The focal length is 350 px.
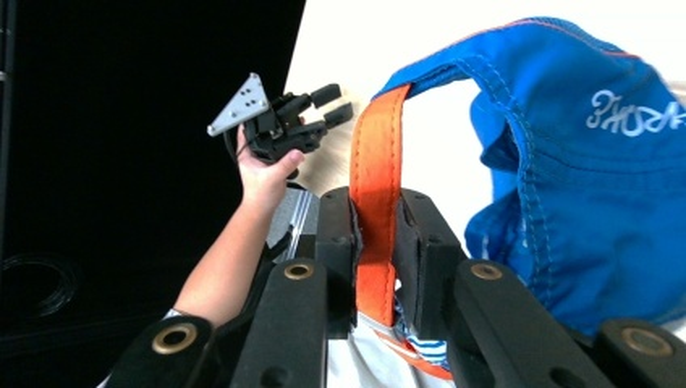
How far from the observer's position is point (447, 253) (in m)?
0.074

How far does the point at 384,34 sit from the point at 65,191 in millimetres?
1076

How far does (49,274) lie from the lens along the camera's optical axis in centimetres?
111.8

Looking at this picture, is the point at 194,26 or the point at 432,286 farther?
the point at 194,26

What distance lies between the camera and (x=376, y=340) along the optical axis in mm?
429

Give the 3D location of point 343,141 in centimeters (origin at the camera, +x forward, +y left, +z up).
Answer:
(49.7, -0.2, 7.4)

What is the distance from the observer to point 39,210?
1.020 metres

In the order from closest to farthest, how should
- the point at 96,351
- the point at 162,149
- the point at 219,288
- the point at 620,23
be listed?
the point at 620,23 → the point at 219,288 → the point at 162,149 → the point at 96,351

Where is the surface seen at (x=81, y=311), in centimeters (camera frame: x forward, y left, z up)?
(122.2, 91.3, -41.3)

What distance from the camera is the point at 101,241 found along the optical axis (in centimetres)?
116.5

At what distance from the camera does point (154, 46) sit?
1.027 meters

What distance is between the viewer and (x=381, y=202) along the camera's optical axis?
97mm

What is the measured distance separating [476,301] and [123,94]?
3.989ft

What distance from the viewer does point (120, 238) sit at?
1198 mm

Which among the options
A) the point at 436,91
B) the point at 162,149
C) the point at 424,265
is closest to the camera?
the point at 424,265

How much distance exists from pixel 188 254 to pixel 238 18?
887 millimetres

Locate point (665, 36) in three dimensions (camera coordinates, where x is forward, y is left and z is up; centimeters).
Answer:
(24.4, -22.5, 11.0)

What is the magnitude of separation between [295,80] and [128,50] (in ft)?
2.236

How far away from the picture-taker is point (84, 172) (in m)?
1.049

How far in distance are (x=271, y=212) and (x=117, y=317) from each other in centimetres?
114.8

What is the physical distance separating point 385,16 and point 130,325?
4.664ft

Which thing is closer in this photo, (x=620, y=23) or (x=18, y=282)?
(x=620, y=23)

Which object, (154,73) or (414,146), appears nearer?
(414,146)
